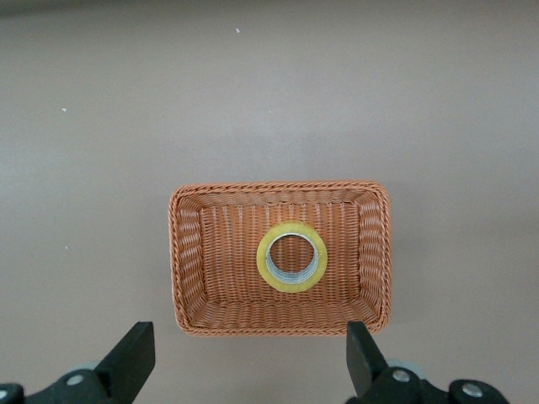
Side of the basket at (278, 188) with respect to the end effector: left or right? right
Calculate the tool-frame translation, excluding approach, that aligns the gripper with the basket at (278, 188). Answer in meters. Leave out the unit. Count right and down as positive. (+0.019, -0.059)
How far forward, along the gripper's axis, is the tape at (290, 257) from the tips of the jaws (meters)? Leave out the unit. 0.395
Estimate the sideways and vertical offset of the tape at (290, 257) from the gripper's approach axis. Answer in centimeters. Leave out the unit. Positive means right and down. (+4.2, +6.1)
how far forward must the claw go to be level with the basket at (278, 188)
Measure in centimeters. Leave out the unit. 34.3
